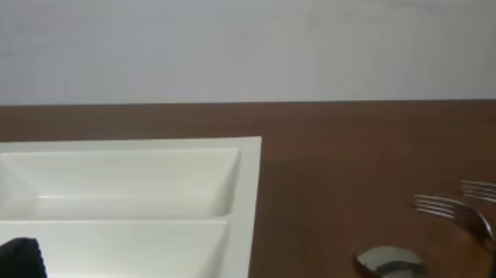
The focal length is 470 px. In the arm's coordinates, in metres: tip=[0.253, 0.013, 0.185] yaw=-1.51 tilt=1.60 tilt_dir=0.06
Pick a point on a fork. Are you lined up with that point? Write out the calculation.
Fork: pixel (489, 192)
Where the gripper would land, going straight down: below the picture
Offset right in the picture ≈ 0.201 m
Offset up in the picture ≈ 0.287 m
Picture right, in the arm's axes = (cos(yaw), sin(yaw)) = (cos(-1.51), sin(-1.51)) = (0.061, -0.998)
Picture up, in the arm's axes = (-sin(yaw), cos(yaw)) = (0.998, 0.061)
Move = offset right · picture right + offset up · picture up = 0.201 · (0.061, -0.998) + 0.287 · (0.998, 0.061) = (0.299, -0.183) m
New position = tip + move = (0.253, 0.013) + (0.299, -0.183) = (0.552, -0.170) m
Length of the move = √(0.299² + (-0.183)²) = 0.351 m
Lined up (within 0.02 m)? 0.351 ≥ 0.02, so no
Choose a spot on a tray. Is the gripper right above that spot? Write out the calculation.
Tray: pixel (152, 255)
Where the gripper would land, going straight down: below the picture
Offset right in the picture ≈ -0.092 m
Offset up in the picture ≈ 0.200 m
Picture right, in the arm's axes = (cos(yaw), sin(yaw)) = (cos(-1.51), sin(-1.51)) = (0.061, -0.998)
Picture up, in the arm's axes = (-sin(yaw), cos(yaw)) = (0.998, 0.061)
Move = offset right · picture right + offset up · picture up = -0.092 · (0.061, -0.998) + 0.200 · (0.998, 0.061) = (0.194, 0.104) m
New position = tip + move = (0.253, 0.013) + (0.194, 0.104) = (0.447, 0.117) m
Length of the move = √(0.194² + 0.104²) = 0.220 m
Lined up (within 0.02 m)? 0.220 ≥ 0.02, so no
